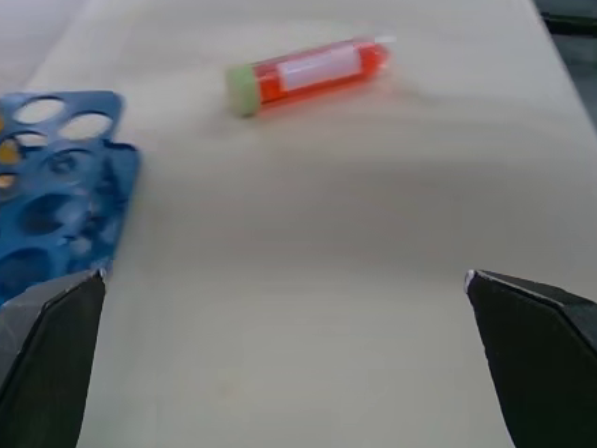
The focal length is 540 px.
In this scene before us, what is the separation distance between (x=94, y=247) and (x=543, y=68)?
0.321 m

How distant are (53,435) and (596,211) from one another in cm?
29.3

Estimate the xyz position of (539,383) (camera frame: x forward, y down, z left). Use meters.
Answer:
(0.083, 0.024, -0.036)

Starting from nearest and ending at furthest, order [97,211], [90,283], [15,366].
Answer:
[15,366], [90,283], [97,211]

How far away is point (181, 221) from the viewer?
0.300 metres

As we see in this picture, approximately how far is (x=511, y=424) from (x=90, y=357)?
0.235ft

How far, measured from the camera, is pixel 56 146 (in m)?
0.271

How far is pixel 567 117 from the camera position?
351 millimetres

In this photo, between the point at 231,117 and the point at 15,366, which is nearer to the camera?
the point at 15,366

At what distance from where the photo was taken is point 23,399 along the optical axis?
6.1 cm

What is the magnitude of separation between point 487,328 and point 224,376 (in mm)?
154

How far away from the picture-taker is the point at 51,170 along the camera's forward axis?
26.3 cm

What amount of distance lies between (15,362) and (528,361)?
0.244 feet

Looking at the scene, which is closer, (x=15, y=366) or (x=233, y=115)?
(x=15, y=366)

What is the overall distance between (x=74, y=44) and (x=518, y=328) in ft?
1.543

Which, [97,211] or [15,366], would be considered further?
[97,211]

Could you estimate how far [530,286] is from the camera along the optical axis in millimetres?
90

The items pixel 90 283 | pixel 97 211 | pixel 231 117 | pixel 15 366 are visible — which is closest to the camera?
pixel 15 366

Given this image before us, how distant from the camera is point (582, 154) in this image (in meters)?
0.326

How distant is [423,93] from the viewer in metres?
0.375

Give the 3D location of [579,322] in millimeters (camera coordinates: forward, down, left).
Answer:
(77, 14, -39)

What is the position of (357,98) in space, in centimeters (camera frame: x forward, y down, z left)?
(37.4, -8.4, -3.9)

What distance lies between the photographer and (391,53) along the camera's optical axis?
41.4 centimetres
